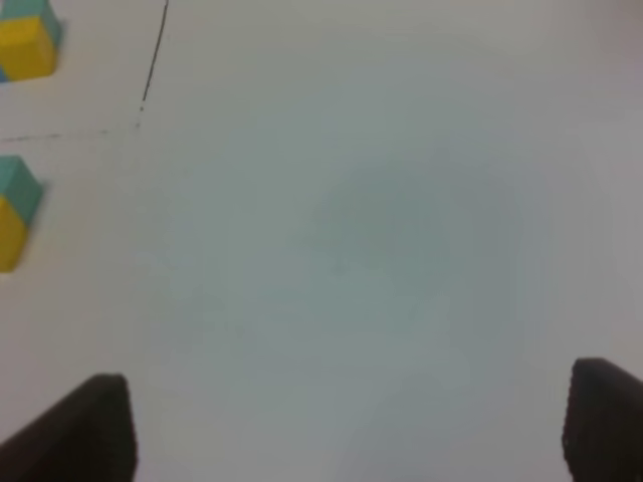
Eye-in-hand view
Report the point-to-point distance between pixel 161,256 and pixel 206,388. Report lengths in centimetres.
About 11.1 centimetres.

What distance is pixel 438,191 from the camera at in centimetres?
Approximately 45.1 centimetres.

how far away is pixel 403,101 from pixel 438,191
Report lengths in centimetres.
Roughly 10.4 centimetres in a straight line.

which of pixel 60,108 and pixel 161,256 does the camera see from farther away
It would be pixel 60,108.

